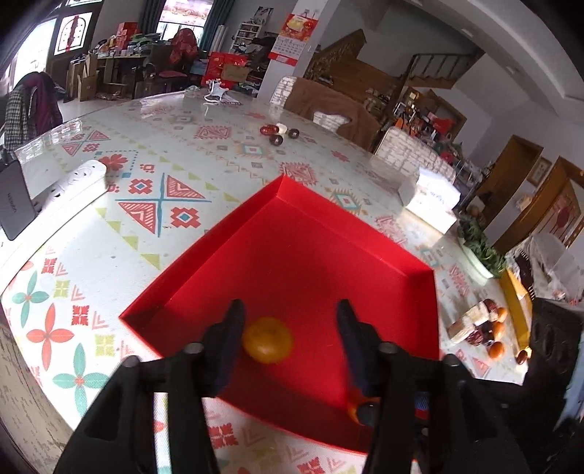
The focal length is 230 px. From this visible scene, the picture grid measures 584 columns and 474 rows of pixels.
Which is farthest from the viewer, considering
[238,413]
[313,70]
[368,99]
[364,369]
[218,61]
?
[368,99]

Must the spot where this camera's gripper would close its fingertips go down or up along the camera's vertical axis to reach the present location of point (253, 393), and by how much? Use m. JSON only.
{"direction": "down", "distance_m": 0.064}

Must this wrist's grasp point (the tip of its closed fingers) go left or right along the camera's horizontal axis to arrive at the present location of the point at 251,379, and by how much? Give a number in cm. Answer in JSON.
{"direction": "left", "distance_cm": 2.7}

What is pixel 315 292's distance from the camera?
0.203 meters

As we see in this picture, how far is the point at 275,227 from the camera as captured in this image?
24.2 cm

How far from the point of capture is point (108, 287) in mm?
131

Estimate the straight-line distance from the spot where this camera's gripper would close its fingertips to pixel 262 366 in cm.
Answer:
5.5

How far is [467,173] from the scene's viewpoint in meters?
2.847

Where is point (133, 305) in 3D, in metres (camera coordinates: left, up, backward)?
(0.092, -0.035, -0.103)

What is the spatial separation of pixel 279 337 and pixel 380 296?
147mm

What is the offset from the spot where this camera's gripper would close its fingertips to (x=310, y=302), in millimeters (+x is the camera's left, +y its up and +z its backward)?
(-17, -15, -63)

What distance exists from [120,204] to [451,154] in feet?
10.458

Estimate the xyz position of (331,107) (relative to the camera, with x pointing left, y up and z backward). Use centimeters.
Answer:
(-16.7, 57.0, -79.0)

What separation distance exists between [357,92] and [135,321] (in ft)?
13.289

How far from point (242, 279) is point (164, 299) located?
68 millimetres

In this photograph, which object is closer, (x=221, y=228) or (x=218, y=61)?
(x=221, y=228)

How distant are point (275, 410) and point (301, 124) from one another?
677 mm

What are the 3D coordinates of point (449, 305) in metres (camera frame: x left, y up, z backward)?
(-0.245, -0.093, -0.277)

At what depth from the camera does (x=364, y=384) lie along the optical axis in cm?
6.5

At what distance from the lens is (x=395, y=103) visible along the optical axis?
90.37 inches

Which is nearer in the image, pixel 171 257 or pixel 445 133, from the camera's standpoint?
pixel 171 257

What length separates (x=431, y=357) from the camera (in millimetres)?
166

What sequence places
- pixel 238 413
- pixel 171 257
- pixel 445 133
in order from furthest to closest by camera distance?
pixel 445 133, pixel 171 257, pixel 238 413

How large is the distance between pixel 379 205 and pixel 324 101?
0.647m

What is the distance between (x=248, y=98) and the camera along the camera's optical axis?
657mm

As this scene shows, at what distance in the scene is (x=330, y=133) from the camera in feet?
2.130

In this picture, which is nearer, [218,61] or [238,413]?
[238,413]
